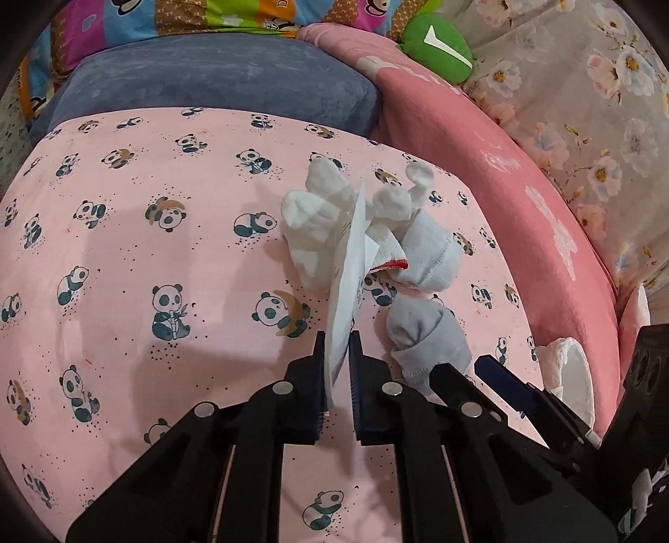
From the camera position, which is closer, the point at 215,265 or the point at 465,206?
the point at 215,265

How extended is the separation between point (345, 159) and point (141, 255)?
0.710 feet

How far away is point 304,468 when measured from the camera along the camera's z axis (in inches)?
4.54

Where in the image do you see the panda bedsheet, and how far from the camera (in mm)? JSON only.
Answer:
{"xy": [125, 259], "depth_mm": 125}

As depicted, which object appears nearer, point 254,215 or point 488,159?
point 254,215

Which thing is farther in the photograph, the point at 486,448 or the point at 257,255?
the point at 257,255

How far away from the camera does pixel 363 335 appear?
0.558ft

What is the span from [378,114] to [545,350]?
61.6 centimetres

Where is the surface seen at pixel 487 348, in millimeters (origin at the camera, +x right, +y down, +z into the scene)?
(144, 73, 216)

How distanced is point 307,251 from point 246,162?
0.110 meters

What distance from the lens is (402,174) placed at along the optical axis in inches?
11.50

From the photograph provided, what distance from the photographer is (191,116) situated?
0.206 metres

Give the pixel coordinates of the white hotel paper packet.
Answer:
(349, 267)

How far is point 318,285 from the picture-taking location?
169mm

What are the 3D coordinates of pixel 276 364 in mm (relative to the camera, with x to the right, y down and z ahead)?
(-37, 52, 139)

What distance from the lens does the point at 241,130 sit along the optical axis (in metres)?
0.220

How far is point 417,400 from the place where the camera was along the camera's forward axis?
7.1 cm

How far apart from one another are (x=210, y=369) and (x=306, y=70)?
557mm

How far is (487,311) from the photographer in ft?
0.788
